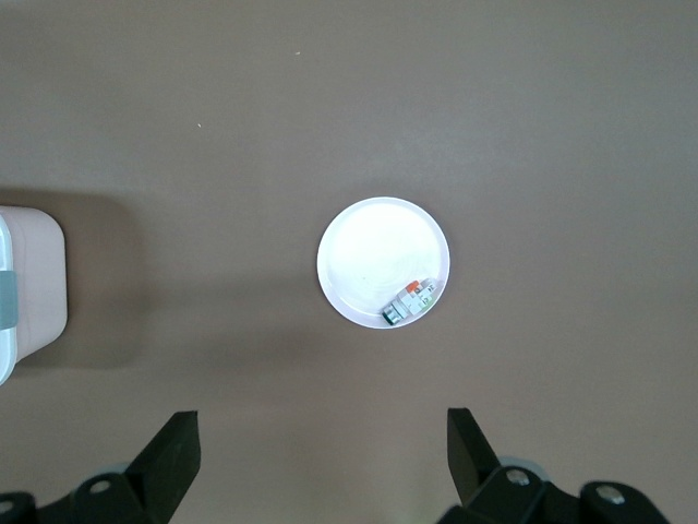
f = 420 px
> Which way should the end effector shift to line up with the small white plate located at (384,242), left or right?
right
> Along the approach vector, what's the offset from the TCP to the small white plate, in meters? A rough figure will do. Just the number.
0.44
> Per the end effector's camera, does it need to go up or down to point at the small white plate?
up
